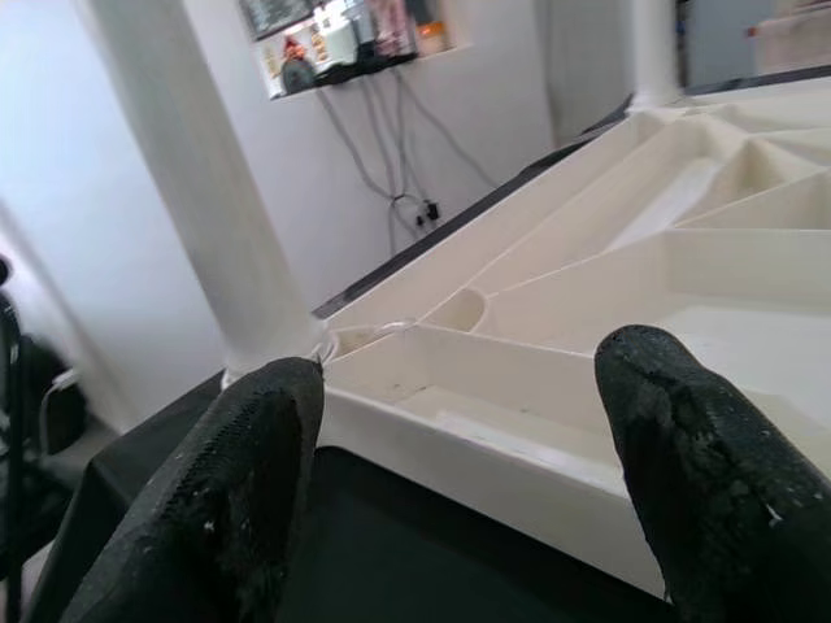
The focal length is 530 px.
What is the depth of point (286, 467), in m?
0.078
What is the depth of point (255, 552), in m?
0.070
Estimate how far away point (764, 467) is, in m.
0.060
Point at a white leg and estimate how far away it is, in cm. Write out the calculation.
Location: (148, 46)
Edges: (160, 191), (243, 159)
Size in pixels = √((243 - 160)² + (191 - 159)²) = 89 px
True size ≈ 3.9 cm
Depth = focal length × true size / size in pixels = 530 × 3.9 / 89 = 23.2 cm
